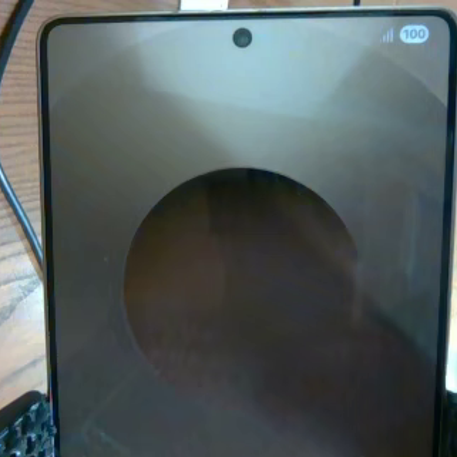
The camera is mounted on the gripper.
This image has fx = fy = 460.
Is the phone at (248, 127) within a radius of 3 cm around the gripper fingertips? no
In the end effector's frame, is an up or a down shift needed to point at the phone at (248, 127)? up
